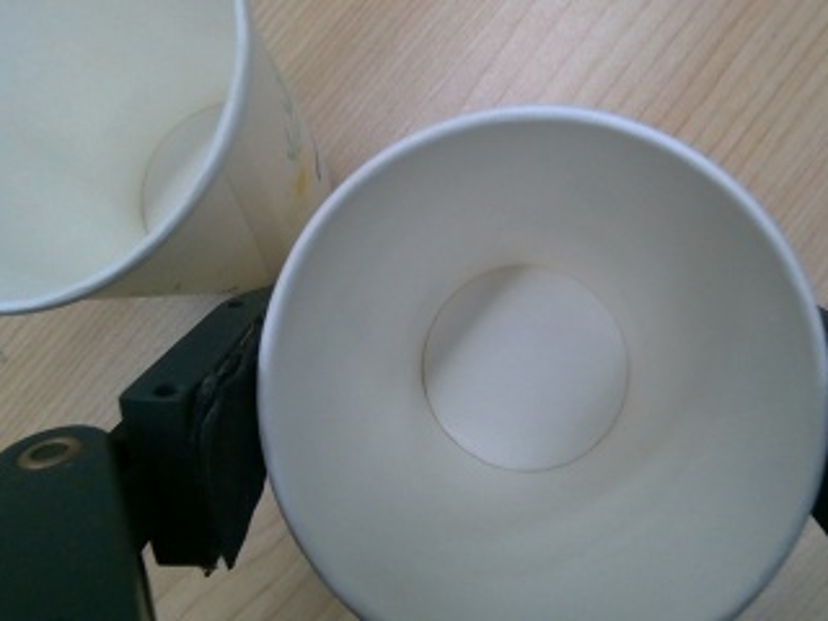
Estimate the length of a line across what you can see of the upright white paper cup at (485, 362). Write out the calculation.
Real size ≈ 7.6 cm
Endpoints: (259, 365), (826, 360)
Size in the image = √((826 - 259)² + (365 - 360)²) = 567 px
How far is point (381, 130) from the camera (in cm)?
15.8
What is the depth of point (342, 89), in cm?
16.0
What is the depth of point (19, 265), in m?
0.10
